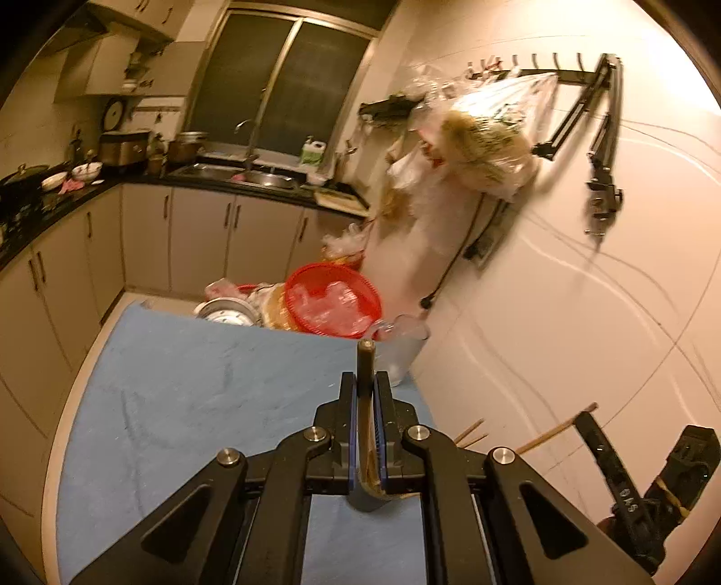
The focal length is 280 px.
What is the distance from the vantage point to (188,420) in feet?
1.181

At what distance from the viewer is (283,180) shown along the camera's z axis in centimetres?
147.7

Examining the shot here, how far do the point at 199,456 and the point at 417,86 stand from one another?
1152mm

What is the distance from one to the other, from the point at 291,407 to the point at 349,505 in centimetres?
20.3

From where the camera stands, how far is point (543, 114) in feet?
1.285

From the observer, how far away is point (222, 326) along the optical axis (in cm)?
55.8

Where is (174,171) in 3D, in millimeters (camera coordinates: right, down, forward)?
(-1045, -776, 1160)

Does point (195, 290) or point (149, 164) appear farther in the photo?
point (195, 290)

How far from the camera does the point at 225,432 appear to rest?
375 millimetres

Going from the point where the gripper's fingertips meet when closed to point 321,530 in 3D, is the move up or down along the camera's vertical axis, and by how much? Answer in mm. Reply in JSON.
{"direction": "down", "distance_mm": 288}

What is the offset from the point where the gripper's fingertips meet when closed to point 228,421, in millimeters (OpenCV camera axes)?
(-217, 152, 264)

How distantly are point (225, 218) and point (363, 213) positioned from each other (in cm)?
73.0

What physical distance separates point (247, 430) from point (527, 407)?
51.9 cm

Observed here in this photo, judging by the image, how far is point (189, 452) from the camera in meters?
0.319

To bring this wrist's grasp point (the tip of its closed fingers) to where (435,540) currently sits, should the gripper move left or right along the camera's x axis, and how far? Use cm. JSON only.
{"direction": "right", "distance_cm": 1.7}

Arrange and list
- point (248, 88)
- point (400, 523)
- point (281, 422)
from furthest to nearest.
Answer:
point (248, 88) → point (281, 422) → point (400, 523)

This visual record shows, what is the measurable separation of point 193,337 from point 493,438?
0.675m

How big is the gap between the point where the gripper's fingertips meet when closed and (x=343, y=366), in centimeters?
48.3

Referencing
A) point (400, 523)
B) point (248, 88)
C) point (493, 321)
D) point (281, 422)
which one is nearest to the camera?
point (400, 523)

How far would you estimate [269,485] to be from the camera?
0.194ft

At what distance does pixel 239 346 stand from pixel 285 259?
1.049 m

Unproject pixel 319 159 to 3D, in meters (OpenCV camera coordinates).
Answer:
(-0.275, -1.034, 1.696)

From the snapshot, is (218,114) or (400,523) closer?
(400,523)

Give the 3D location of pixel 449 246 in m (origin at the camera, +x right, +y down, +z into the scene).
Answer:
(0.238, -0.165, 0.697)

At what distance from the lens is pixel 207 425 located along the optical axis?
37.1 cm

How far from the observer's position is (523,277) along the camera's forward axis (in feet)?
1.678
